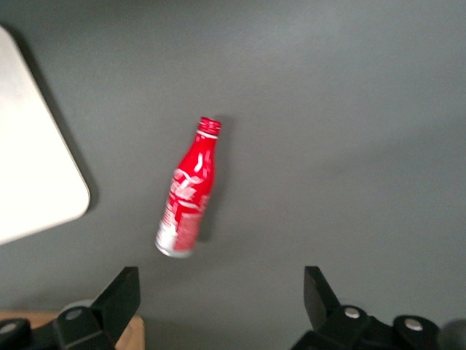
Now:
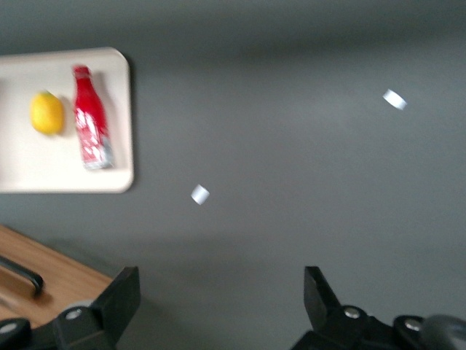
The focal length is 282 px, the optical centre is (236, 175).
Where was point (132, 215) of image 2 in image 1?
[108, 238]
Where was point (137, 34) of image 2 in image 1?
out of view
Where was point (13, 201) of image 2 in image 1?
out of view
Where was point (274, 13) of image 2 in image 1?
out of view
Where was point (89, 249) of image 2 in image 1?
[69, 296]
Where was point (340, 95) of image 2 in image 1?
out of view
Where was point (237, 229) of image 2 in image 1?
[244, 210]
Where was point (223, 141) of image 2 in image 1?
[192, 106]
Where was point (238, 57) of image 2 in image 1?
out of view
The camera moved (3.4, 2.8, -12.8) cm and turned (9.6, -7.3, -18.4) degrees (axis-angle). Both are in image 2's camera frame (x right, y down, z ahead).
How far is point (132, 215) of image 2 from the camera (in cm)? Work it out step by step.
In image 1: (108, 238)
Lens distortion: small
Corrected for the turn = (108, 238) rotated by (-9.6, 7.3, 18.4) degrees = (124, 246)
Parallax in y = 246 - 215 = 31 px
Pixels from centre = 246 - 175 = 71 px
Depth = (focal length * move down - pixels from centre * move ahead) / parallax = (282 * 2.8 - 71 * (-12.8)) / 31 = (789.6 - (-908.8)) / 31 = 1698.4 / 31 = 54.8 cm
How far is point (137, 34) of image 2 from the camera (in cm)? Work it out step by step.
In image 1: out of view, so can't triangulate
Depth by eye: about 52.7 cm
